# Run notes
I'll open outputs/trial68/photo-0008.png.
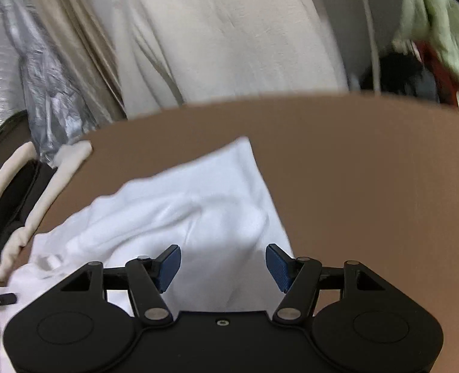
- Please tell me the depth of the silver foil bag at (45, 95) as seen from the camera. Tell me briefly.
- 0.830 m from the camera.
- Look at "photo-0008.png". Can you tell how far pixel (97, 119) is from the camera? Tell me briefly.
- Approximately 1.112 m.
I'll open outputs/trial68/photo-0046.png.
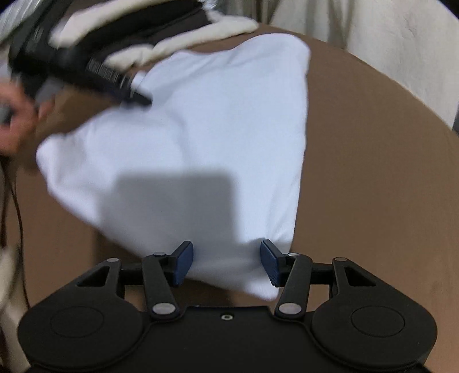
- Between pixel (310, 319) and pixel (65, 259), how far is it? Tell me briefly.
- About 0.215 m apart.
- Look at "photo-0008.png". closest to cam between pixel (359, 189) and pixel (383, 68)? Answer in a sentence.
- Pixel (359, 189) is closer.
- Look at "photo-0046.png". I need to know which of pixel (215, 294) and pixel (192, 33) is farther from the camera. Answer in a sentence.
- Pixel (192, 33) lies farther out.
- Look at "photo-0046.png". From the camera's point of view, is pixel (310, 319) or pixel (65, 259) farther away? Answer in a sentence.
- Pixel (65, 259) is farther.
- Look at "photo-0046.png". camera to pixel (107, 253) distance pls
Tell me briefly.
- Close to 0.166 m.
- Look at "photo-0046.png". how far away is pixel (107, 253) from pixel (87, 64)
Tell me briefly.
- About 0.183 m.
